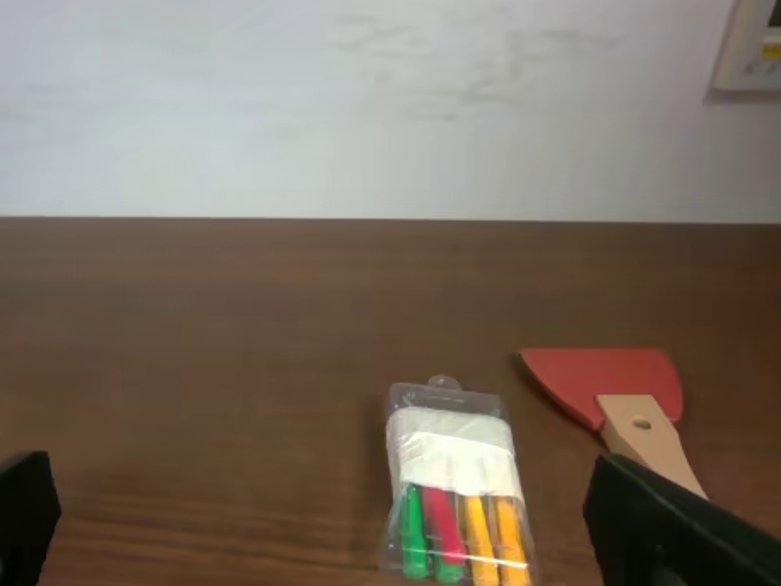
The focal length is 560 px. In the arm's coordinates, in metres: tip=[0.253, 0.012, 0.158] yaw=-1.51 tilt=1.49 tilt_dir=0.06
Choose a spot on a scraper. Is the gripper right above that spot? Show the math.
Scraper: pixel (614, 397)
Where the gripper would land: below the image
Error right in the image ≈ 0.177 m
Error up in the image ≈ 0.194 m
Image right, in the arm's axes = (cos(yaw), sin(yaw)) = (cos(-1.51), sin(-1.51)) = (0.061, -0.998)
Image up, in the arm's axes = (-sin(yaw), cos(yaw)) = (0.998, 0.061)
Move = error right * image right + error up * image up = 0.177 * (0.061, -0.998) + 0.194 * (0.998, 0.061) = (0.204, -0.165) m
Goal = tip + move = (0.253, 0.012) + (0.204, -0.165) = (0.457, -0.153) m
Length of the move = sqrt(0.204^2 + (-0.165)^2) = 0.262 m
Lined up (within 0.02 m)? 0.262 >= 0.02, so no
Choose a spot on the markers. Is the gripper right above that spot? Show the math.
Markers: pixel (460, 496)
Where the gripper would land: below the image
Error right in the image ≈ 0.065 m
Error up in the image ≈ 0.110 m
Image right, in the arm's axes = (cos(yaw), sin(yaw)) = (cos(-1.51), sin(-1.51)) = (0.061, -0.998)
Image up, in the arm's axes = (-sin(yaw), cos(yaw)) = (0.998, 0.061)
Move = error right * image right + error up * image up = 0.065 * (0.061, -0.998) + 0.110 * (0.998, 0.061) = (0.114, -0.058) m
Goal = tip + move = (0.253, 0.012) + (0.114, -0.058) = (0.367, -0.046) m
Length of the move = sqrt(0.114^2 + (-0.058)^2) = 0.128 m
Lined up (within 0.02 m)? 0.128 >= 0.02, so no
